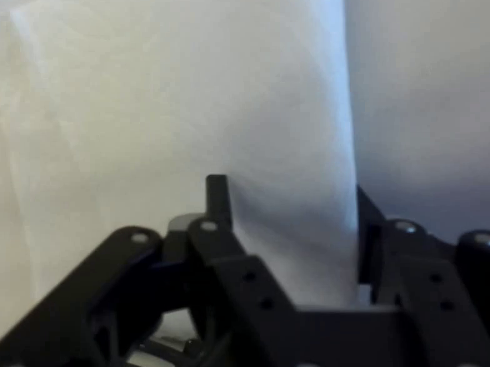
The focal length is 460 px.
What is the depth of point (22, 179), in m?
0.21
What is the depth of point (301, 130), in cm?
16.9
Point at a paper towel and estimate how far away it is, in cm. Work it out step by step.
Location: (185, 51)
Endpoints: (61, 132), (349, 114)
Span in pixels = √((349 - 61)² + (132 - 114)²) = 289 px
Physical span ≈ 11.6 cm
Depth = focal length · physical span / span in pixels = 460 · 11.6 / 289 = 18.5 cm
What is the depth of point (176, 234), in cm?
13.0
